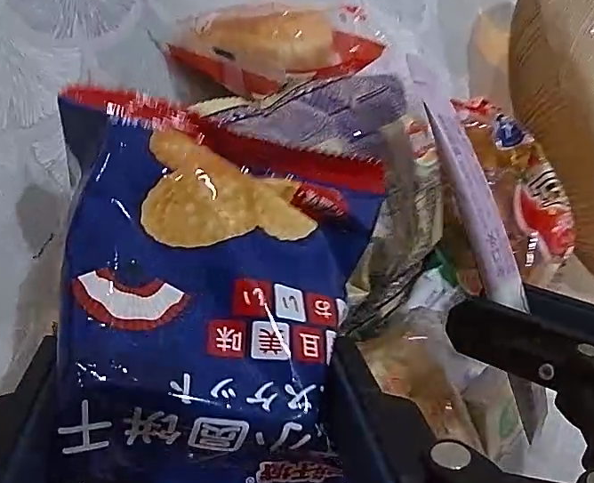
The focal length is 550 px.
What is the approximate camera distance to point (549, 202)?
0.753 ft

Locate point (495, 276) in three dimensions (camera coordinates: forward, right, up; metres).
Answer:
(0.162, 0.062, -0.011)

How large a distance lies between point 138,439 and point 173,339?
0.022 meters

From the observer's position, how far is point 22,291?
0.163 m

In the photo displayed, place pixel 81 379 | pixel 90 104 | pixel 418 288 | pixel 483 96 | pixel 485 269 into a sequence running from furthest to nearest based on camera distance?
pixel 483 96
pixel 418 288
pixel 485 269
pixel 90 104
pixel 81 379

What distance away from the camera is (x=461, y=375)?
0.234m

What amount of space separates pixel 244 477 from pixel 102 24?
0.179 metres

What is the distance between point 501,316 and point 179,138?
10.5 cm

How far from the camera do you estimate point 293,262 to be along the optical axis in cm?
12.6

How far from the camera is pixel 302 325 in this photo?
0.121 metres

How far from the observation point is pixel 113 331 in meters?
0.102

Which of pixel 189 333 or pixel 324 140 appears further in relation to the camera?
pixel 324 140

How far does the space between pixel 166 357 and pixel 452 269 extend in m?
0.172

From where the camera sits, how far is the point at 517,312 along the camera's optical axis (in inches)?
6.05

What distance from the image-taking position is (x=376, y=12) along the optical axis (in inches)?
11.53

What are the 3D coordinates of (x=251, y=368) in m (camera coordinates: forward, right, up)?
(0.111, -0.009, -0.026)

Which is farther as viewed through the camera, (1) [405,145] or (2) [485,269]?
(1) [405,145]

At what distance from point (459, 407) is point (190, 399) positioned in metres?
0.130

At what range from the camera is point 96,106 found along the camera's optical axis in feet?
0.403

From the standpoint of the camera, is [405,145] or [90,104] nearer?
[90,104]

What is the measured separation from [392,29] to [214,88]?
137 millimetres

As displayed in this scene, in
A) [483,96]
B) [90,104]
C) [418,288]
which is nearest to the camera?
[90,104]

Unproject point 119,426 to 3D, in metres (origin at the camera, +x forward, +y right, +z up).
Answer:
(0.099, -0.033, -0.037)
